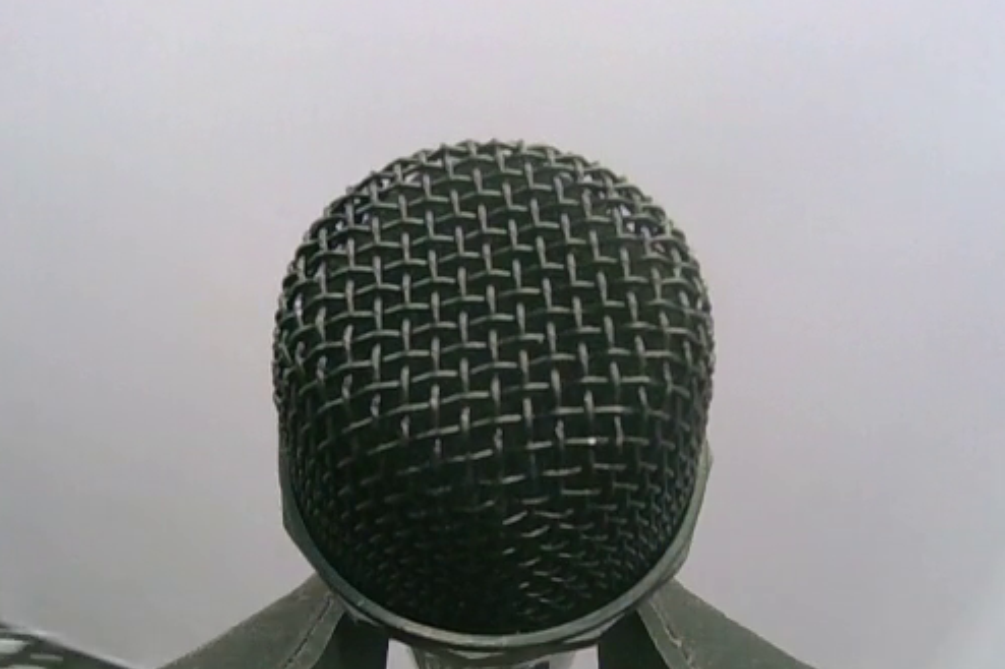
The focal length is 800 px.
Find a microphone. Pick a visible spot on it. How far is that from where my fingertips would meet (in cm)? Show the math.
Where the fingertips would meet: pixel (495, 545), depth: about 14.9 cm
Microphone: pixel (495, 340), depth: about 8.1 cm
Ahead = object depth - fingertip depth = 8.1 - 14.9 = -6.8 cm
Right of the fingertips: about 0.1 cm
Down from the fingertips: about -3.0 cm
Distance = sqrt(ahead^2 + right^2 + down^2) = sqrt((-6.8)^2 + 0.1^2 + (-3.0)^2) = 7.4 cm
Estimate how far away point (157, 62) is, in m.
0.546
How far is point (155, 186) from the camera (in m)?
0.587
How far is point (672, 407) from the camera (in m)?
0.084
